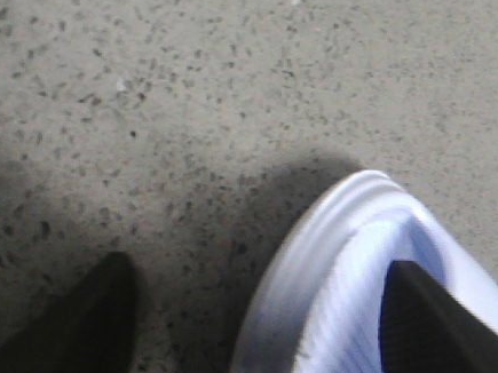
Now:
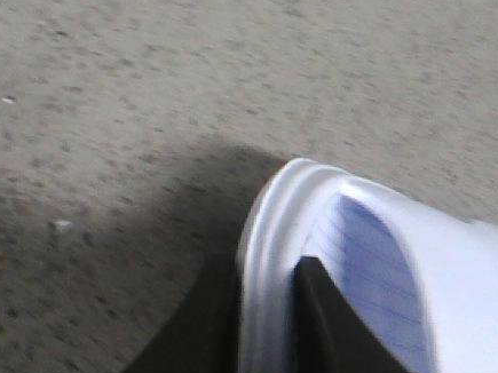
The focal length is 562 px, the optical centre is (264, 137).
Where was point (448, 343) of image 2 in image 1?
out of view
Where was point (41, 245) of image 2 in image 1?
[221, 254]
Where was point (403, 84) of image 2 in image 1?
[495, 227]
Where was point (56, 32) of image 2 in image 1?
[293, 73]
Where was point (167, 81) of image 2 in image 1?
[346, 149]
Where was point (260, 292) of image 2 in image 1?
moved
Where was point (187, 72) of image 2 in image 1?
[361, 147]
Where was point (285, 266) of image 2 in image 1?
moved
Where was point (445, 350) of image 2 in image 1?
out of view
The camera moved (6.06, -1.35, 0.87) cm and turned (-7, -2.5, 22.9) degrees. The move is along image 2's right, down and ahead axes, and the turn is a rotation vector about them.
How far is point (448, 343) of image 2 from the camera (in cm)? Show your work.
Same point in image 1: out of view, so can't triangulate
Depth ≈ 13.3 cm
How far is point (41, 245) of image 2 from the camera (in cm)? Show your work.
Same point in image 1: (221, 254)
Lens distortion: small
Corrected for the turn = (221, 254) rotated by (7, 2.5, -22.9) degrees = (280, 188)
Disparity in x = 280 - 41 = 239 px
Pixels from centre = 280 - 264 = 16 px
Depth = (focal length · move right - pixels from centre · move ahead) / disparity = (562 · 6.06 - 16 · 0.87) / 239 = (3405.72 - 13.92) / 239 = 3391.8 / 239 = 14.2 cm
